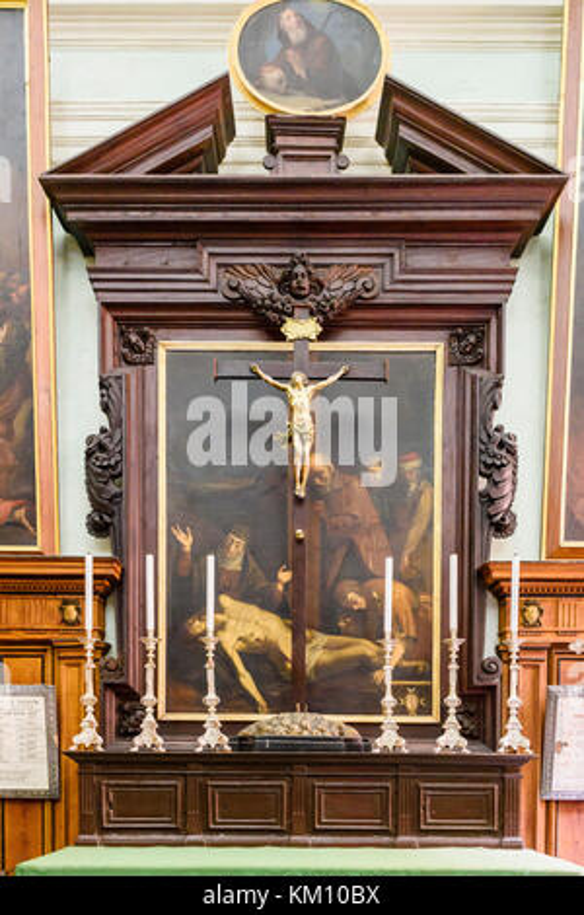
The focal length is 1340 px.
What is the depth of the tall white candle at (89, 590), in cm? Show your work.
Opposite edges: (89, 554), (88, 636)
Actual size ~ 35.6 cm
Size in pixels = sqrt((89 - 88)**2 + (636 - 554)**2) = 82 px
Depth = focal length * actual size / size in pixels = 1340 * 35.6 / 82 = 581.8 cm
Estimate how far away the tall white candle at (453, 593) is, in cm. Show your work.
Opposite edges: (453, 553), (453, 633)
Actual size ~ 35.4 cm
Size in pixels = 633 - 553 = 80 px
Depth = focal length * actual size / size in pixels = 1340 * 35.4 / 80 = 593.0 cm
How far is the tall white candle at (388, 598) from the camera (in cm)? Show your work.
Opposite edges: (388, 555), (387, 641)
Actual size ~ 37.2 cm
Size in pixels = sqrt((388 - 387)**2 + (641 - 555)**2) = 86 px
Depth = focal length * actual size / size in pixels = 1340 * 37.2 / 86 = 579.6 cm
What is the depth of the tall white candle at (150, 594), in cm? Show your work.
Opposite edges: (150, 554), (150, 635)
Actual size ~ 36.0 cm
Size in pixels = 635 - 554 = 81 px
Depth = focal length * actual size / size in pixels = 1340 * 36.0 / 81 = 595.6 cm
